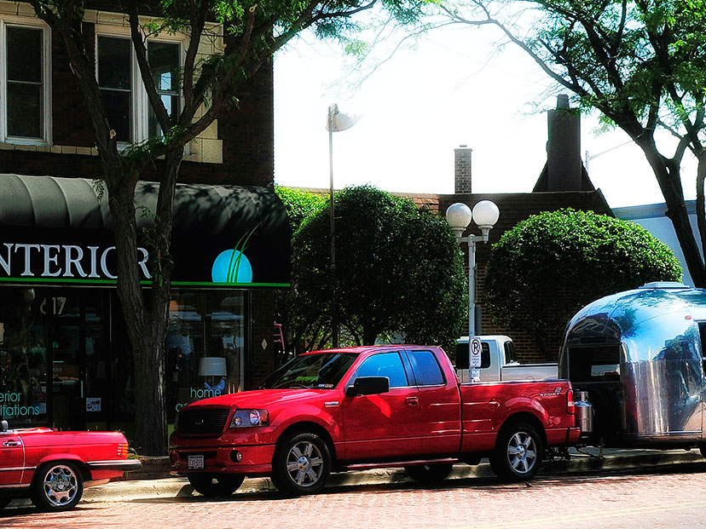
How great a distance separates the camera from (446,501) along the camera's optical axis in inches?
581

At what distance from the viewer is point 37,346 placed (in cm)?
2071

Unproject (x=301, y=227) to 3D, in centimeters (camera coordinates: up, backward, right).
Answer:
(83, -2932, -118)

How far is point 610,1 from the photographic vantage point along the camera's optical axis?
2319cm

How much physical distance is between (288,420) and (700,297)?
7.64 m

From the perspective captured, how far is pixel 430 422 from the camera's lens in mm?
16793

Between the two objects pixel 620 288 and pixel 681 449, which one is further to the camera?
pixel 620 288

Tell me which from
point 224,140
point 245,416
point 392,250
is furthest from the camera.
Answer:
point 392,250

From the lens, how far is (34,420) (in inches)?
815

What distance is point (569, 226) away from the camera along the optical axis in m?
31.2

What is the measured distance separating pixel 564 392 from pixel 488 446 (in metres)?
1.58

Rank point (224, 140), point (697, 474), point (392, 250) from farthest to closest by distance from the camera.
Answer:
point (392, 250), point (224, 140), point (697, 474)

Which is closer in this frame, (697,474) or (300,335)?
(697,474)

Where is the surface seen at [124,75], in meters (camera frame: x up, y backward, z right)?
(3.27, -22.09, -3.95)

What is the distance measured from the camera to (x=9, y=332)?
67.0 feet

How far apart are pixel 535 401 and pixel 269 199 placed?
6.75m

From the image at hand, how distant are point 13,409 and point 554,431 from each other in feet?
28.0

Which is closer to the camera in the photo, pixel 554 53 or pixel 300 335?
pixel 554 53

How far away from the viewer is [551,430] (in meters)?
18.0

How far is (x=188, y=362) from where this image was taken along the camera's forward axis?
22.2 m

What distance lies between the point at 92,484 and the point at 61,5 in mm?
6371

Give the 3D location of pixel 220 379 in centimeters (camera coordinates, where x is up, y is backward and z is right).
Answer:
(-202, -2260, -233)

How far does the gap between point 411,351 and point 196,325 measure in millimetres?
6292
